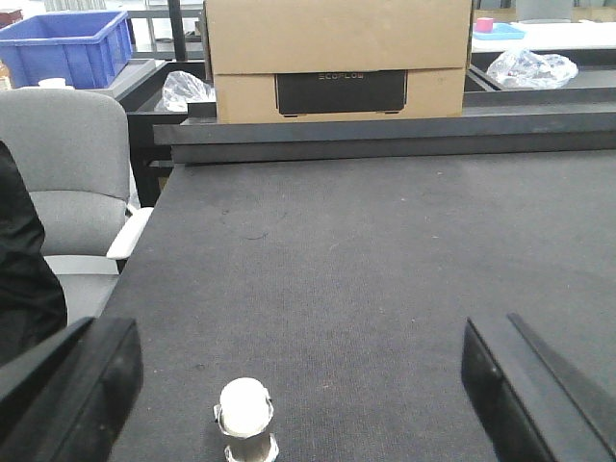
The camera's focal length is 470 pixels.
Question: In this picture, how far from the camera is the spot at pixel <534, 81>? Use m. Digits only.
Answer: 1.638

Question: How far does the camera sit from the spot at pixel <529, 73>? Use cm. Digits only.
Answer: 168.7

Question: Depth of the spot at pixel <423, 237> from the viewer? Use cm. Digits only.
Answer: 68.2

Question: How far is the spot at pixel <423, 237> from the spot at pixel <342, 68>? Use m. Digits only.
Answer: 0.368

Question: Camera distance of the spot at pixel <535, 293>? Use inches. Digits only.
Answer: 22.4

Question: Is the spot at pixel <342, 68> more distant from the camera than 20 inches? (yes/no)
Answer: yes

